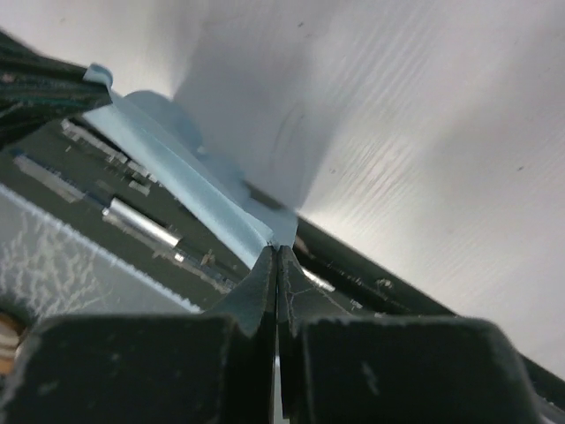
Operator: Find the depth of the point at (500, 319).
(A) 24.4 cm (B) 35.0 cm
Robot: (A)
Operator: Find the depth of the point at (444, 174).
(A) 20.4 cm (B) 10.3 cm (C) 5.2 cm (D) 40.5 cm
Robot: (A)
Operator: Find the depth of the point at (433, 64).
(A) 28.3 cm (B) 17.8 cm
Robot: (B)
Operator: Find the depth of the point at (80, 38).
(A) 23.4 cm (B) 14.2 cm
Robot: (A)
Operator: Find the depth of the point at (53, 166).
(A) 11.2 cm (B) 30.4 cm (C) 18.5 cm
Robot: (B)
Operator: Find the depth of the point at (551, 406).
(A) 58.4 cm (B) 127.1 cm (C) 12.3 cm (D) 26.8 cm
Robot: (D)
